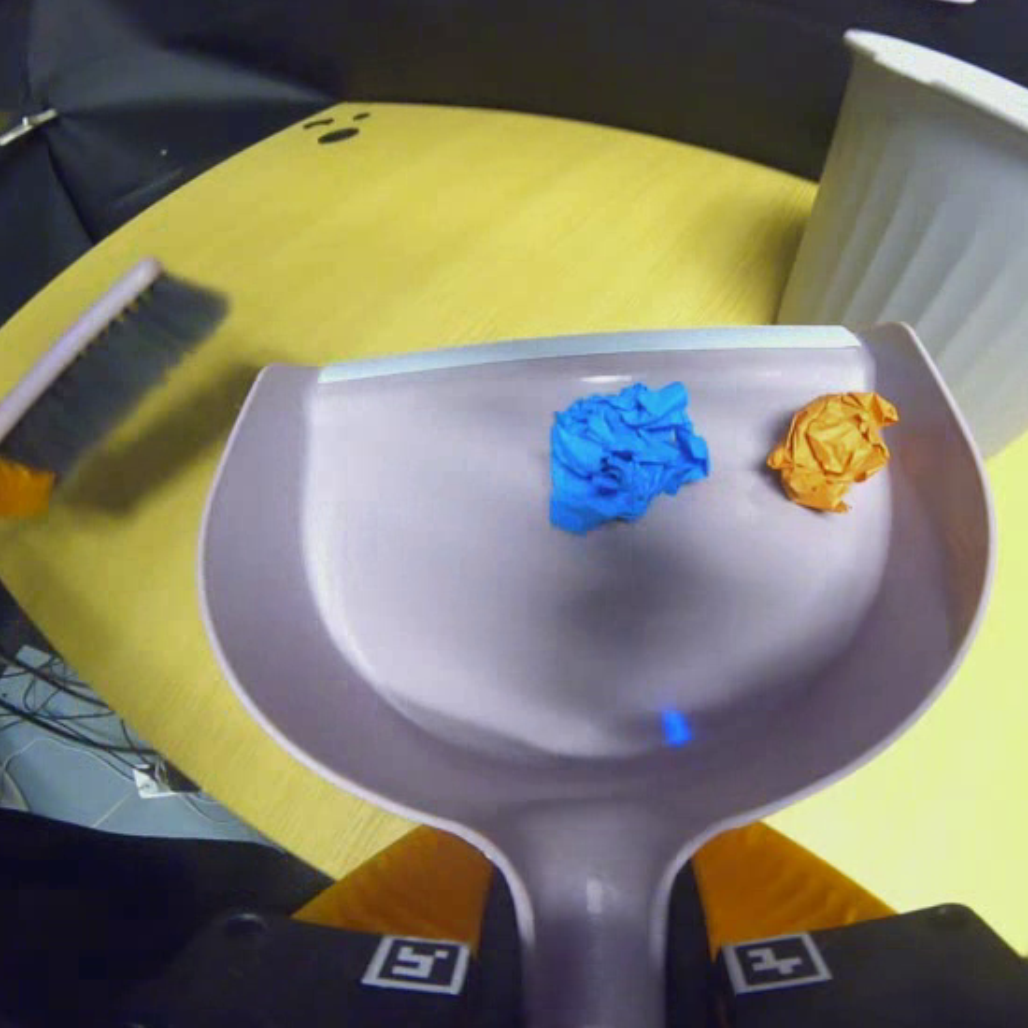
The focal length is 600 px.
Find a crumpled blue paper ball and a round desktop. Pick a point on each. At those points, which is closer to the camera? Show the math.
Crumpled blue paper ball: at (625, 456), depth ≈ 16.8 cm
Round desktop: at (475, 236), depth ≈ 32.6 cm
Depths: 16.8 < 32.6
Closer to the camera: crumpled blue paper ball
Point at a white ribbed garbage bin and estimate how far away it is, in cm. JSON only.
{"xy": [999, 264], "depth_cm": 14.6}
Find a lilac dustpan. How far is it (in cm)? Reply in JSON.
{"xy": [438, 591], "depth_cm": 16.4}
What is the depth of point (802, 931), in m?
0.070
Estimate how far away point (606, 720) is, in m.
0.147
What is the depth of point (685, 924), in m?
0.078
